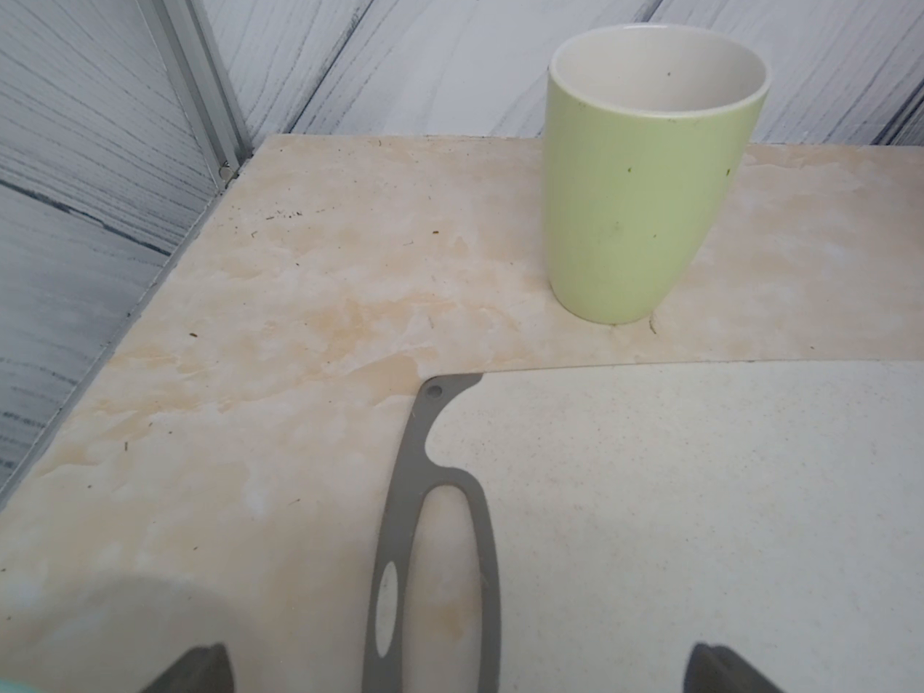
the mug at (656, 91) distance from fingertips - 8.6 in
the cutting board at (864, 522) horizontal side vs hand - Right
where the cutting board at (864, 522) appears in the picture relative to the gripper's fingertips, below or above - Above
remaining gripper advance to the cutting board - 2.8 in
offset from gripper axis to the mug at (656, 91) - Right by 3.6 in, then up by 3.8 in
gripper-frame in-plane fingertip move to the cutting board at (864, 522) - Right by 6.0 in, then down by 1.4 in
